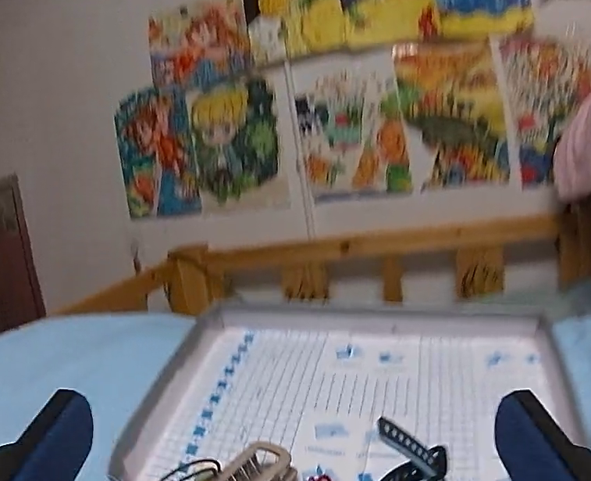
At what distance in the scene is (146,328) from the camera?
549mm

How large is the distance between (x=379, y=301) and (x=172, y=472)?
94.2 centimetres

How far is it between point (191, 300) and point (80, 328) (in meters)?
0.74

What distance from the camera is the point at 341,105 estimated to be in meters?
1.20

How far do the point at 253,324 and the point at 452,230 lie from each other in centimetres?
77.4

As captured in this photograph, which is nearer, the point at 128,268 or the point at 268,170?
the point at 268,170

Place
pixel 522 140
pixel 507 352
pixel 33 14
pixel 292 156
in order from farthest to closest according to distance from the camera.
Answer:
1. pixel 33 14
2. pixel 292 156
3. pixel 522 140
4. pixel 507 352

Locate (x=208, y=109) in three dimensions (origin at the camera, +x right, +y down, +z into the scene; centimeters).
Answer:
(-23.8, -36.4, 128.4)

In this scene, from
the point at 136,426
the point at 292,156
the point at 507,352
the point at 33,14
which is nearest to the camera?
the point at 136,426

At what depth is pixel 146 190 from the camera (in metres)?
1.38

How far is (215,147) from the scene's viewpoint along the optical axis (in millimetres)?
1297

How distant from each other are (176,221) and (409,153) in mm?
681

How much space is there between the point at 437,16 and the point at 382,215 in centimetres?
54.0

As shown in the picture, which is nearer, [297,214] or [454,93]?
[454,93]

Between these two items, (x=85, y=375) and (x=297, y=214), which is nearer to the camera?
(x=85, y=375)

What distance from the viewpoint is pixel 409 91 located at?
114.8 cm

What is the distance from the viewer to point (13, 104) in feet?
4.77

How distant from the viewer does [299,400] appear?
1.343 ft

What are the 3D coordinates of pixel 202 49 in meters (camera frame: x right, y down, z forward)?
(-0.257, -0.534, 1.254)

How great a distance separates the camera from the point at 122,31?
1304mm

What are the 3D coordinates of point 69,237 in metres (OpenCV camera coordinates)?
(-0.756, -0.015, 1.483)

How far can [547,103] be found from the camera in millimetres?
1064

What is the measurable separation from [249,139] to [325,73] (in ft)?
0.89
